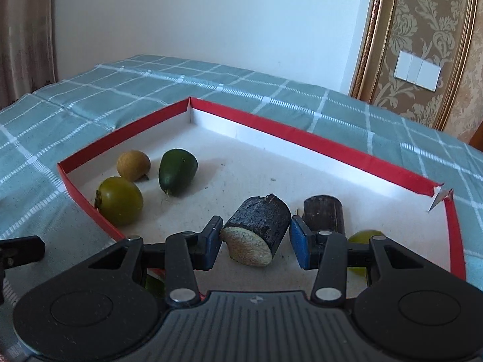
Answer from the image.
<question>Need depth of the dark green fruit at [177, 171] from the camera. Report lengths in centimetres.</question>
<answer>It's roughly 19.0cm from the lens.</answer>
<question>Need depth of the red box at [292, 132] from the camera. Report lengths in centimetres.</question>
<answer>It's roughly 25.9cm from the lens.</answer>
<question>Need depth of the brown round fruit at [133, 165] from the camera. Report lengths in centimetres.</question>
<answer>It's roughly 19.3cm from the lens.</answer>
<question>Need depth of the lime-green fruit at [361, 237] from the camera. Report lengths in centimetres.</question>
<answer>It's roughly 14.9cm from the lens.</answer>
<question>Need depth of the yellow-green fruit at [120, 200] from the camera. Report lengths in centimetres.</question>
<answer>It's roughly 15.0cm from the lens.</answer>
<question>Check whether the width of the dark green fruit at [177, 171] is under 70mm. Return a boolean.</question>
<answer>True</answer>
